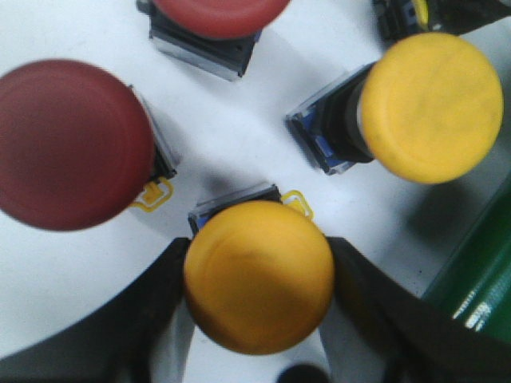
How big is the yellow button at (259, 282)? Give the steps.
Real size ≈ 3.7 cm
Edges: (259, 201), (259, 353)
Size in the image = 353 − 201 = 152 px
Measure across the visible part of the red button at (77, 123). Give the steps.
Real size ≈ 3.6 cm
Edges: (77, 62), (77, 228)
Size in the image = 228 − 62 = 166 px
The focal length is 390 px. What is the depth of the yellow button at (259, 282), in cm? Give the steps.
Distance = focal length × real size / size in the image = 390 × 3.7 / 152 = 9.5 cm
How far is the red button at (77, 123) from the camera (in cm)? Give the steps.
Distance = focal length × real size / size in the image = 390 × 3.6 / 166 = 8.5 cm
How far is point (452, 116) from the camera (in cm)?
10.0
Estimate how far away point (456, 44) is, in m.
0.098
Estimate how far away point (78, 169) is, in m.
0.085
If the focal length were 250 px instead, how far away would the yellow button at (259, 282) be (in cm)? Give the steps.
Distance = focal length × real size / size in the image = 250 × 3.7 / 152 = 6.1 cm
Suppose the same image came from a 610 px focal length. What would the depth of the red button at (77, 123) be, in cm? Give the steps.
Distance = focal length × real size / size in the image = 610 × 3.6 / 166 = 13.2 cm
